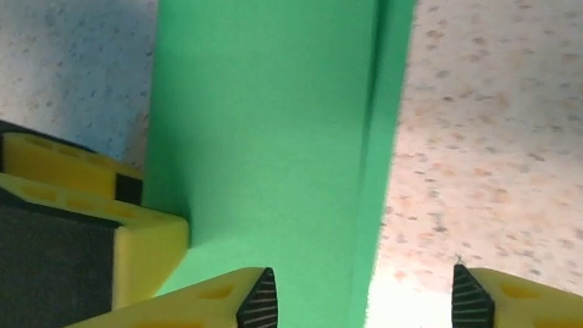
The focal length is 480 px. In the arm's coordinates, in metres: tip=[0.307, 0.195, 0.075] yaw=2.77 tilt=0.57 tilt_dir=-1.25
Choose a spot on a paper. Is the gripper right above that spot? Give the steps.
Paper: pixel (271, 96)
Spot straight below the gripper: (442, 213)
Error right in the image: about -0.056 m
Error up in the image: about 0.039 m
Image right, in the arm's axes = (cos(yaw), sin(yaw)) = (cos(2.77), sin(2.77)) = (-0.932, 0.363)
Image up, in the arm's axes = (-sin(yaw), cos(yaw)) = (-0.363, -0.932)
Move = error right * image right + error up * image up = -0.056 * (-0.932, 0.363) + 0.039 * (-0.363, -0.932) = (0.038, -0.057) m
Goal = tip + move = (0.307, 0.195) + (0.038, -0.057) = (0.345, 0.138) m
Distance to move = sqrt(0.038^2 + (-0.057)^2) = 0.069 m
Lined up (within 0.02 m)? 0.069 >= 0.02, so no
